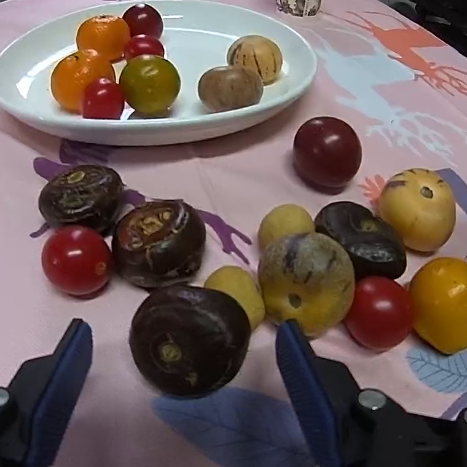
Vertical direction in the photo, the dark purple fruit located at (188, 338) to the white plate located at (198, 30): up.
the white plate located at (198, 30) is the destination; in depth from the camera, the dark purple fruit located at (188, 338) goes farther
